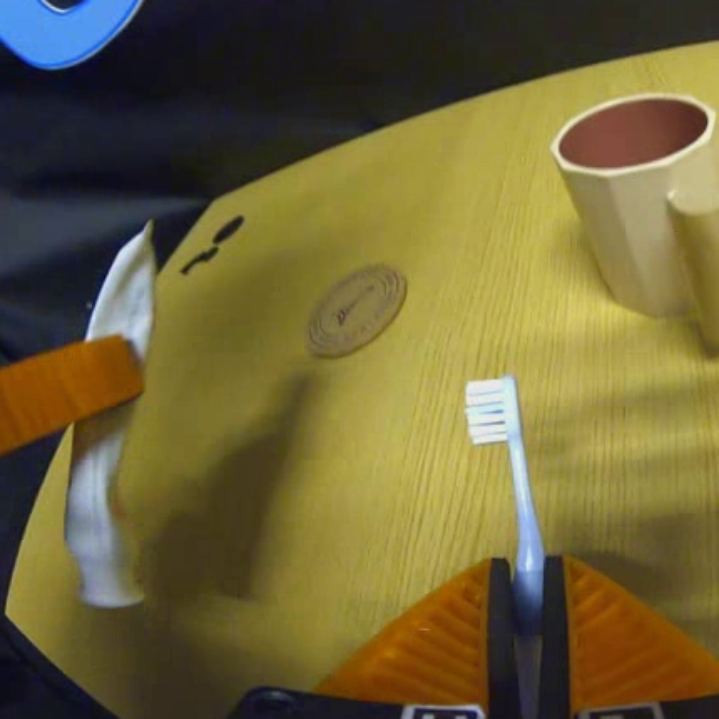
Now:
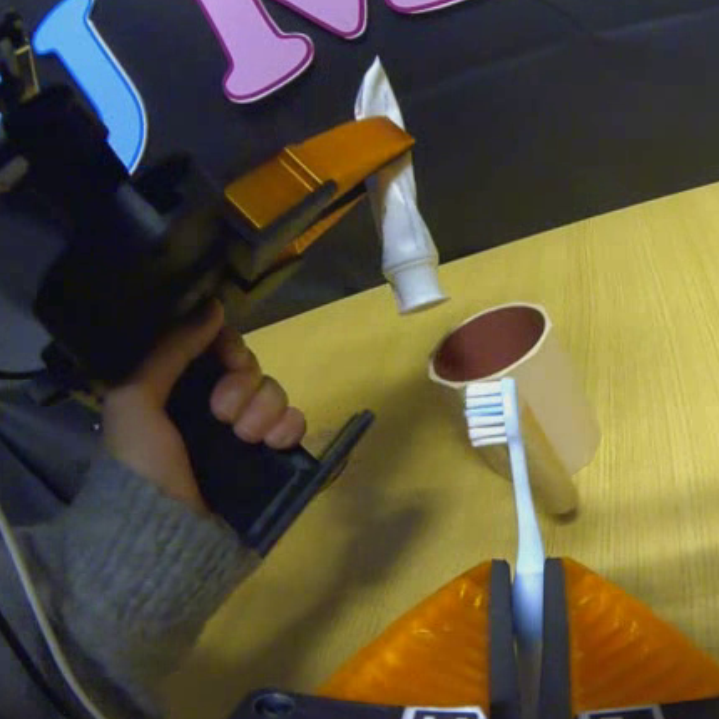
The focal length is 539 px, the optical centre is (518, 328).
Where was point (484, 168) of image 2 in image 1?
out of view
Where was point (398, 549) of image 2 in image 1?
hidden
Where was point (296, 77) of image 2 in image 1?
out of view
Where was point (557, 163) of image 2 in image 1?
out of view
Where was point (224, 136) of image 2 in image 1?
out of view
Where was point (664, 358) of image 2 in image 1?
out of view
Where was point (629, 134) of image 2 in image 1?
out of view
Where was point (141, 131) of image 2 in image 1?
out of view
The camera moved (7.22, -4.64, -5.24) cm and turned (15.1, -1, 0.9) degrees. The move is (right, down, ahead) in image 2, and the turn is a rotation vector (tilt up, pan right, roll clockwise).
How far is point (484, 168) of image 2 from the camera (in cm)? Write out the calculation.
In image 1: out of view, so can't triangulate
Depth by eye ≈ 56.8 cm
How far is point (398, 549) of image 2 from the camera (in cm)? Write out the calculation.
In image 1: hidden, so can't triangulate
Depth by eye ≈ 30.7 cm
